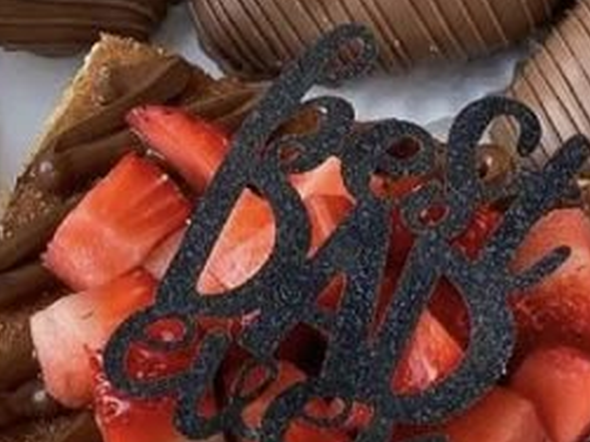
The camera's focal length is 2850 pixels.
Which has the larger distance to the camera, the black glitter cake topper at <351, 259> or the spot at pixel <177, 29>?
The spot at pixel <177, 29>
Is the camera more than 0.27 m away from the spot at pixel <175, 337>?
Yes
